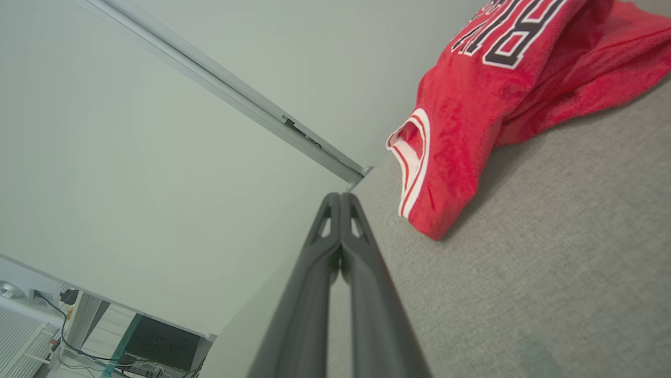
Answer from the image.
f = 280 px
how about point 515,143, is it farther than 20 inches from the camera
nope
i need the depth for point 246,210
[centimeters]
Estimated at 86.2 centimeters.
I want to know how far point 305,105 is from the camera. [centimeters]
69.0 centimeters, roughly.
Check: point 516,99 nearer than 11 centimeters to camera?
nope
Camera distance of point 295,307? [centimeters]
Estimated at 6.3 centimeters.
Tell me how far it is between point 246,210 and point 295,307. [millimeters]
They're about 841 millimeters apart.
